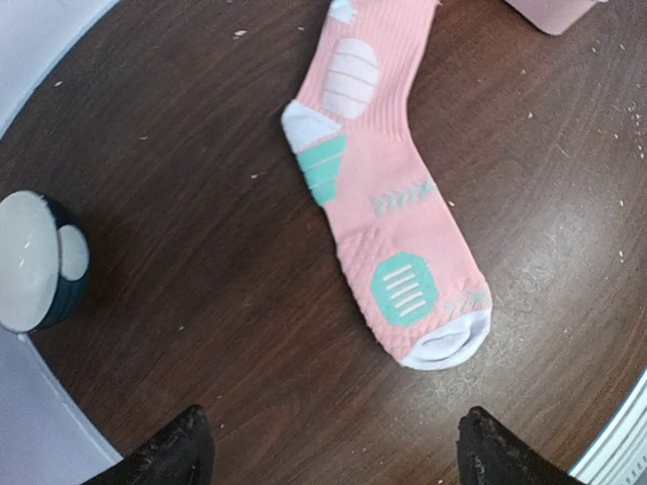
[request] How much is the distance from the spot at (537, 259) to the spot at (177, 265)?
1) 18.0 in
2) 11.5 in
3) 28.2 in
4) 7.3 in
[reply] 2
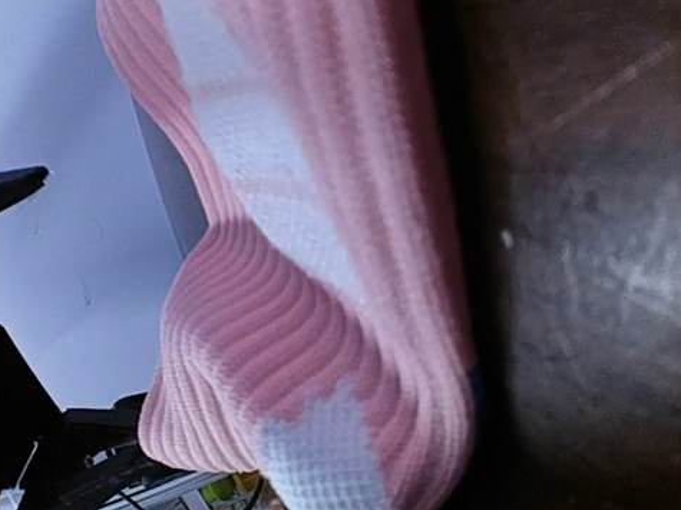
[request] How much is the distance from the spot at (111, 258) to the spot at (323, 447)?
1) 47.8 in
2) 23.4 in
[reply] 2
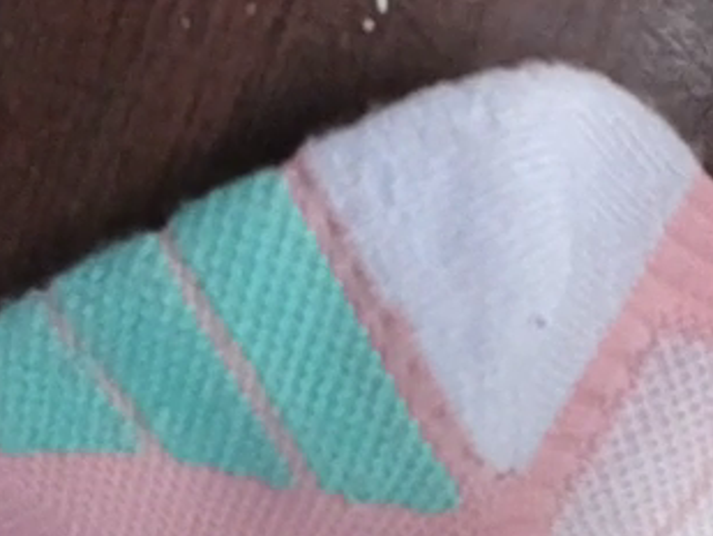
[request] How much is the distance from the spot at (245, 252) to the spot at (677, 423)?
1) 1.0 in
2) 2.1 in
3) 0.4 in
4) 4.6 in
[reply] 2
